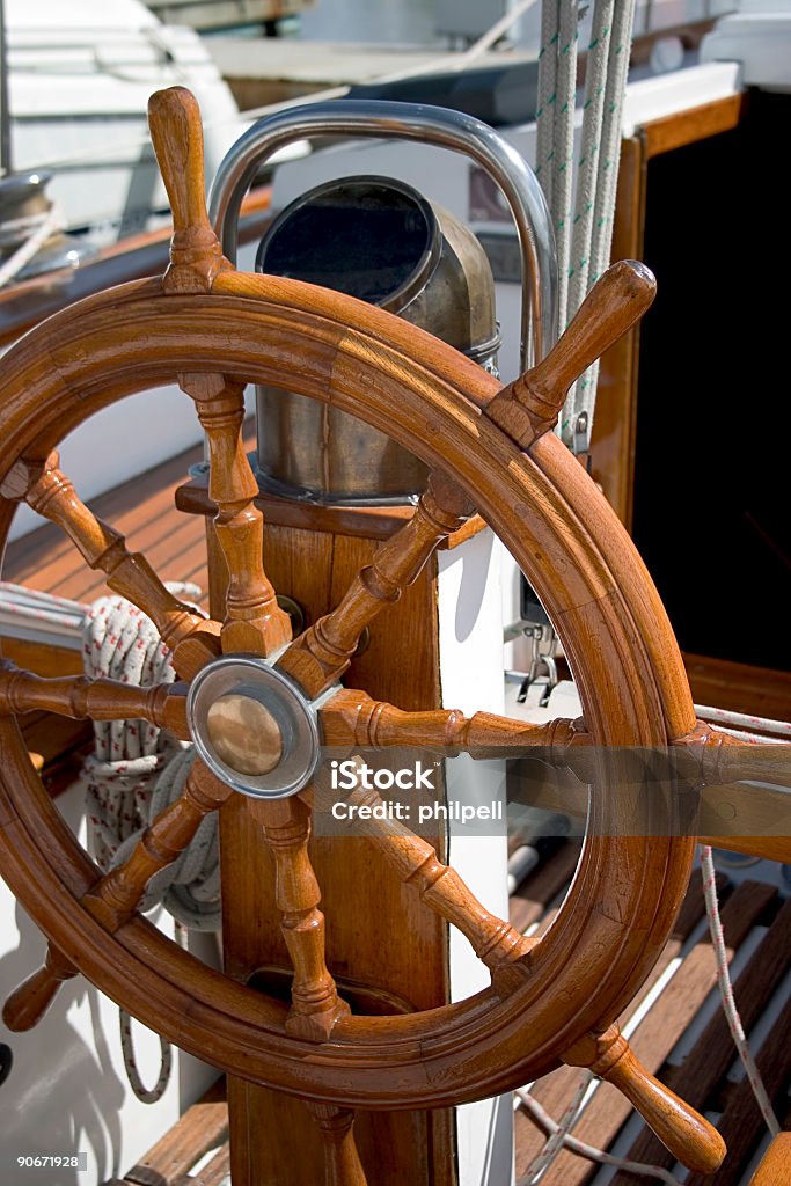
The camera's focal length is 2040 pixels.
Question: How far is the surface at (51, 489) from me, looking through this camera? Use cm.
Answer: ~187.3 centimetres

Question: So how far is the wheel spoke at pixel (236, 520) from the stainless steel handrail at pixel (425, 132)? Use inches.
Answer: ~16.4 inches

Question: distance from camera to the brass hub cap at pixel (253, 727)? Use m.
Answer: ~1.803 metres

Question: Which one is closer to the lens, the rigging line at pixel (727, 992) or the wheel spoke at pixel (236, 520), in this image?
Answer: the wheel spoke

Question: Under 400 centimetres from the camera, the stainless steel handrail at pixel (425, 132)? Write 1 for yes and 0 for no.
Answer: 1

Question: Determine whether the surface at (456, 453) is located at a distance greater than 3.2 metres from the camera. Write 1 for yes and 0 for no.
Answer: 0

